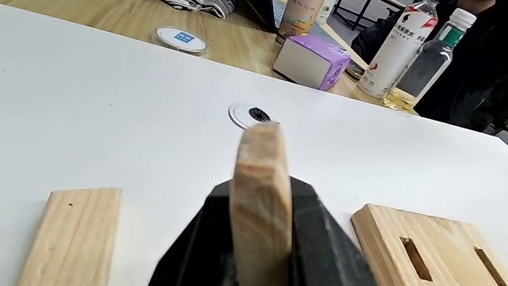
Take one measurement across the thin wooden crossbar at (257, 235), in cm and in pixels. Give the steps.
Physical span ≈ 1.3 cm
Edges: (232, 235), (291, 235)
Span in pixels = 291 − 232 = 59 px
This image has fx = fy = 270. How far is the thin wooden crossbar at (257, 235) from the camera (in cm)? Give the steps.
Distance from the camera = focal length × physical span / span in pixels = 270 × 1.3 / 59 = 5.9 cm
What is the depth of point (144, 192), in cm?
19.9
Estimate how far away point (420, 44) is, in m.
0.540
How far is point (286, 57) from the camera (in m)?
0.484
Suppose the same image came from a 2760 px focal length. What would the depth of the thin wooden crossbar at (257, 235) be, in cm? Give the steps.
Distance from the camera = focal length × physical span / span in pixels = 2760 × 1.3 / 59 = 60.8 cm
